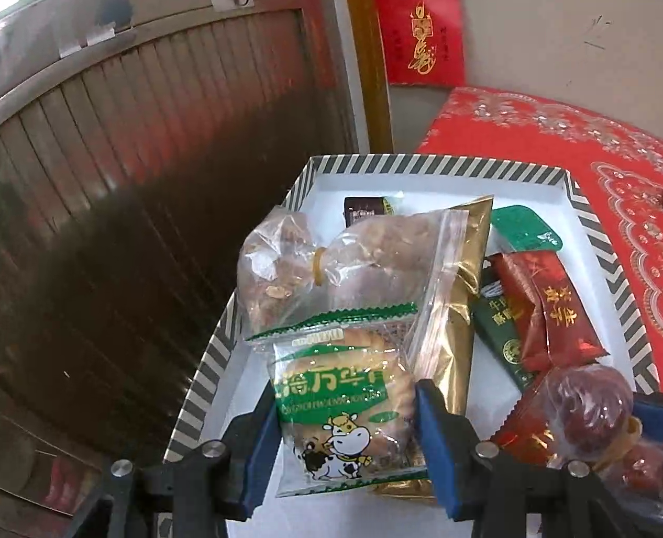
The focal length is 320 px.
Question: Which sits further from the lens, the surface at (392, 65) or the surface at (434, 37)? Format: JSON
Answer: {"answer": "surface at (392, 65)"}

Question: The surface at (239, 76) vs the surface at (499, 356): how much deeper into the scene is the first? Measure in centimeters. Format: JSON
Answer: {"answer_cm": 20.6}

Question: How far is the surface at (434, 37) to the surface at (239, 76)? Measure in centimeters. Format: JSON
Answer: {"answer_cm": 42.8}

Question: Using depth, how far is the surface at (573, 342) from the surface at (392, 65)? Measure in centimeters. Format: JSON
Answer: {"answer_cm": 68.4}

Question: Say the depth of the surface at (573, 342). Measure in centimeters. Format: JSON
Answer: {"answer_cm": 12.6}

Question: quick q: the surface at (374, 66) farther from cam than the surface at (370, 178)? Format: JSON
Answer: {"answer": true}

